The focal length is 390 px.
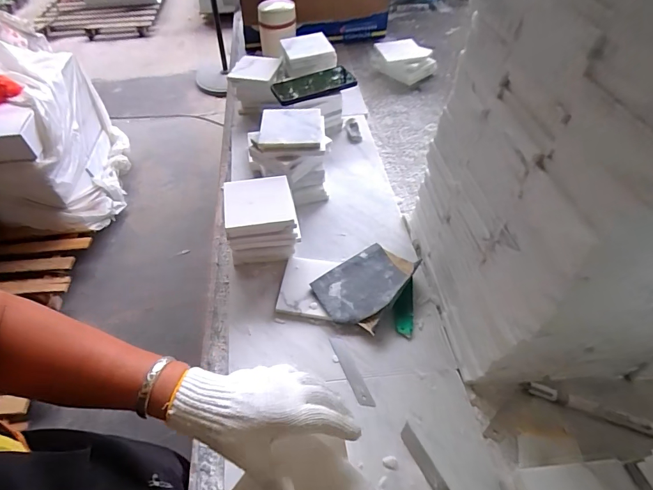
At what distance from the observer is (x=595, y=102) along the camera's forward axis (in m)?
0.307

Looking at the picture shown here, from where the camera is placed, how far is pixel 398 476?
44.1 cm

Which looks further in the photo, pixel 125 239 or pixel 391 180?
pixel 125 239

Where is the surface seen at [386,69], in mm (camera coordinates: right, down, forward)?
(146, -442, 1020)

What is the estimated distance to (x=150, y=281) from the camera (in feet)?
5.078

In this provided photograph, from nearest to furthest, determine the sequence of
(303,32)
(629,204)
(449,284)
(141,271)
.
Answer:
(629,204), (449,284), (303,32), (141,271)

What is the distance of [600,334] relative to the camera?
43.8 centimetres

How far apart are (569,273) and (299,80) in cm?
66.9

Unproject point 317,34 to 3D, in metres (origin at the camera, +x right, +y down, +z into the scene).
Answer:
(-0.027, -0.483, 0.914)

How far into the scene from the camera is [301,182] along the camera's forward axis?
2.289 feet

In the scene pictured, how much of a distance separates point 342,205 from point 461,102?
11.09 inches

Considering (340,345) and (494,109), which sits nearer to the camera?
(494,109)

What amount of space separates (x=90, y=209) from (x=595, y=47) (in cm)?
186.6

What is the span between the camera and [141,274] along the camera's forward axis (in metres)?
1.586

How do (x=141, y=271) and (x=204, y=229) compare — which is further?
(x=204, y=229)

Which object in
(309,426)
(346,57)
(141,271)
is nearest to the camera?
(309,426)

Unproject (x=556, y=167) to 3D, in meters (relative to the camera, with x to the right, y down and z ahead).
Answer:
(0.192, -0.065, 0.355)

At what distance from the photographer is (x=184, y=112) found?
2372mm

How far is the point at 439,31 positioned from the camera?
122.0cm

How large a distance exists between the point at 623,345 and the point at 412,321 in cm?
22.9

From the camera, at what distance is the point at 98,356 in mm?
325

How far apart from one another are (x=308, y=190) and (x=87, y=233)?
4.465ft

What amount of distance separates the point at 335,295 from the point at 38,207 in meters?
1.581
